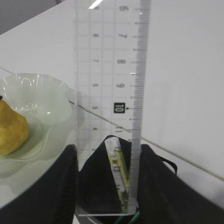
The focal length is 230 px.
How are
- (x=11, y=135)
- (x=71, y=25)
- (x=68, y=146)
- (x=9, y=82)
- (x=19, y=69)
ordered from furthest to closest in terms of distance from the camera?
(x=71, y=25) → (x=19, y=69) → (x=9, y=82) → (x=11, y=135) → (x=68, y=146)

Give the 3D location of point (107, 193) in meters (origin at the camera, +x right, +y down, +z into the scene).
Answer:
(-0.002, 0.039, 0.112)

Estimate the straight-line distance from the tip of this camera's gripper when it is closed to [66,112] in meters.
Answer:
0.246

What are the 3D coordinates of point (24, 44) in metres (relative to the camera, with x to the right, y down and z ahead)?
(-0.251, -0.194, 0.654)

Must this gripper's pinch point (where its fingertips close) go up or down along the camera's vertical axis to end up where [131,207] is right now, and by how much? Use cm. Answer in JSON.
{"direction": "down", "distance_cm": 2.6}

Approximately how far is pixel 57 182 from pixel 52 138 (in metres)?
0.295

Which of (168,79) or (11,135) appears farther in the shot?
(168,79)

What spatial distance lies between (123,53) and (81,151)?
0.160ft

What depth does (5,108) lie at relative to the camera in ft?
1.071

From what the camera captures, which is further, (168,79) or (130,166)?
(168,79)

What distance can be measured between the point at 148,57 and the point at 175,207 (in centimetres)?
46.9

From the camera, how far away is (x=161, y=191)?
0.078 m

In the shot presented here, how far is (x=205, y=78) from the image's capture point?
16.87 inches

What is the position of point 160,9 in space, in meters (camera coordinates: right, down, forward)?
(0.144, -0.305, 0.678)

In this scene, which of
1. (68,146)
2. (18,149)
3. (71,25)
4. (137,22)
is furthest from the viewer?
(71,25)

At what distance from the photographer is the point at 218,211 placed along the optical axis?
6.7 cm

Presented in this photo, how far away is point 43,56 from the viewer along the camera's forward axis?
0.588 m

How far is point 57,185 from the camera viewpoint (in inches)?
3.14

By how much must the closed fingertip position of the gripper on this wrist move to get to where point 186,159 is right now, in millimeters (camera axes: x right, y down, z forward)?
(105, 44, 197)

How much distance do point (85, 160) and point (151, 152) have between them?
0.031 metres

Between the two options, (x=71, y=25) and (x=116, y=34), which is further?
(x=71, y=25)

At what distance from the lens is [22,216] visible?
62 millimetres

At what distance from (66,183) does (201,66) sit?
0.435 meters

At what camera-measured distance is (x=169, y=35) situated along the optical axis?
56.3 cm

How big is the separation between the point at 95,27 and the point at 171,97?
33.6 cm

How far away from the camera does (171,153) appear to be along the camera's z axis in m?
0.329

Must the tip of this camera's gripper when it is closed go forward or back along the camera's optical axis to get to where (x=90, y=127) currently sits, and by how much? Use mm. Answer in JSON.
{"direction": "back", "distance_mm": 17}
